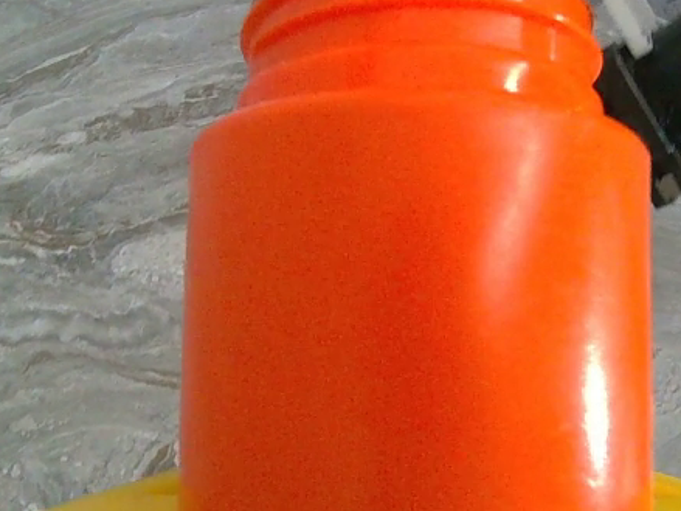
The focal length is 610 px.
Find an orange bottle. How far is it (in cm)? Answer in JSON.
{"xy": [418, 367], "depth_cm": 5.2}
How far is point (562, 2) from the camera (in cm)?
6.5
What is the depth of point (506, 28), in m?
0.06
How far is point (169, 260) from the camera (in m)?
0.33
